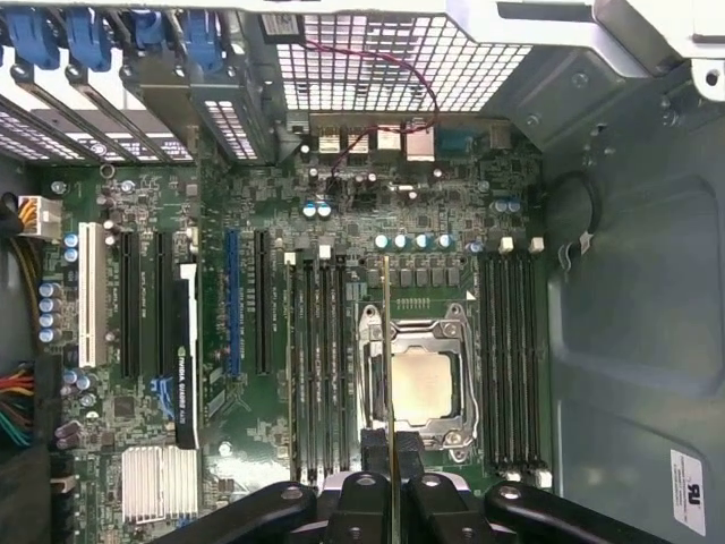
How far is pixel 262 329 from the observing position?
0.925 ft

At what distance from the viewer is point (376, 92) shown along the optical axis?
0.760 ft

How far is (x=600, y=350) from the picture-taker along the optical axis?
0.815ft

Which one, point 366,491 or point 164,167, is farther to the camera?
point 164,167

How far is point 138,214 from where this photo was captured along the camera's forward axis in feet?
0.920

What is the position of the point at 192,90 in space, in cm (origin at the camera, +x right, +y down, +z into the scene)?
(-6.9, -7.7, 18.1)

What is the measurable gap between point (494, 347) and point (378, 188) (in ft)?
0.421

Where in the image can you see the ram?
(387, 353)

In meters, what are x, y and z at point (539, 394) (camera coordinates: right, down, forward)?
(0.118, 0.077, 0.294)

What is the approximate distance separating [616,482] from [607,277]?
10.8 cm

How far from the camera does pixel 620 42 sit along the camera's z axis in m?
0.166

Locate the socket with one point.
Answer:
[421,380]

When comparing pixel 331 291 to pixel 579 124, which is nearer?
pixel 579 124

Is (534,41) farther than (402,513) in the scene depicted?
Yes

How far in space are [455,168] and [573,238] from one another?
0.086m

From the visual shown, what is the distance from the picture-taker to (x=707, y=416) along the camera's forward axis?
177 mm

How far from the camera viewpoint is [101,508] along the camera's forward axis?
27.1 centimetres

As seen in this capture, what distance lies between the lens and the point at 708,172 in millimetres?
173

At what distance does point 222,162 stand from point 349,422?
17.4 cm
